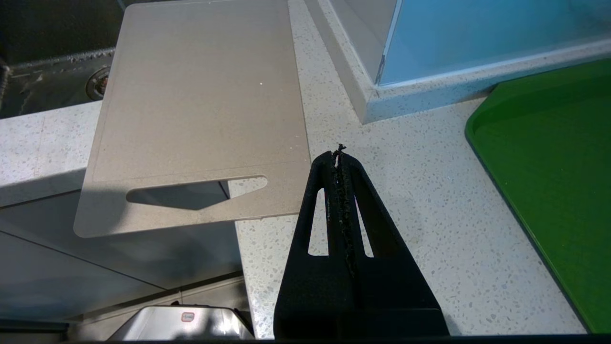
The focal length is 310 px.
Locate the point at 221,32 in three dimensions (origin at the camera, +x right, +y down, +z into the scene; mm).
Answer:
(-127, -211, 454)

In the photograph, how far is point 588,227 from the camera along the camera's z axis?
323mm

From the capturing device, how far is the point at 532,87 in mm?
377

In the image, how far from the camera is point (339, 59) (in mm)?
396

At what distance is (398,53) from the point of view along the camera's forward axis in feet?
1.03

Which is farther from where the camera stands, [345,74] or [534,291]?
[345,74]

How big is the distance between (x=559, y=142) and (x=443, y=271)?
23.6cm

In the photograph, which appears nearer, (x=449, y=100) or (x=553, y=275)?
(x=553, y=275)

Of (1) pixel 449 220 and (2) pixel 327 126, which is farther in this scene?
(2) pixel 327 126

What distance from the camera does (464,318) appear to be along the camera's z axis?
0.915 feet

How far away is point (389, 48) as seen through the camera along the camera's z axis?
0.30 meters

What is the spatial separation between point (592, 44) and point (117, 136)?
61.1 cm

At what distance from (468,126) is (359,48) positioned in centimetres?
16.2

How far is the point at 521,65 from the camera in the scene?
375 mm

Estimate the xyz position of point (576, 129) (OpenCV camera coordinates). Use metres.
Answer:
(0.342, -0.056, 0.384)

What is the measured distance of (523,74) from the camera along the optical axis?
382mm

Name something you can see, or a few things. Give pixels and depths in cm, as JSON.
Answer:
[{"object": "cream cutting board", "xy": [200, 95], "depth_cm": 40.0}, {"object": "dark green mat", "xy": [549, 157], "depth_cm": 36.5}]

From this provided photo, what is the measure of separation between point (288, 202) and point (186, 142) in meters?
0.15
